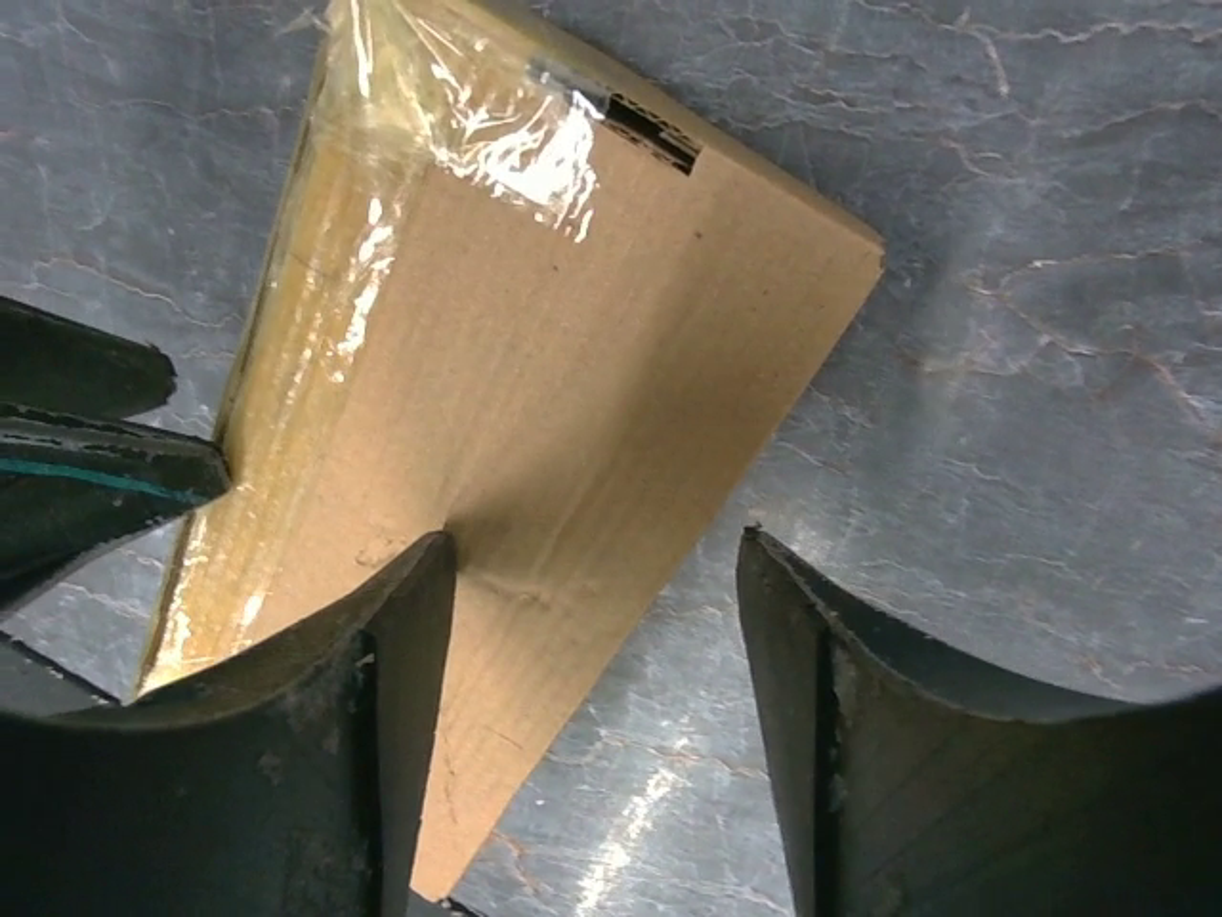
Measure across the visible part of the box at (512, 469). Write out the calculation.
Physical span ≈ 9.3 cm
Opposite edges: (259, 295), (667, 575)
Apparent span = √((667 - 259)² + (575 - 295)²) = 495 px
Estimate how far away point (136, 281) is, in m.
0.209
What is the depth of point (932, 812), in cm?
6.5
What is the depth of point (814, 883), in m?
0.100
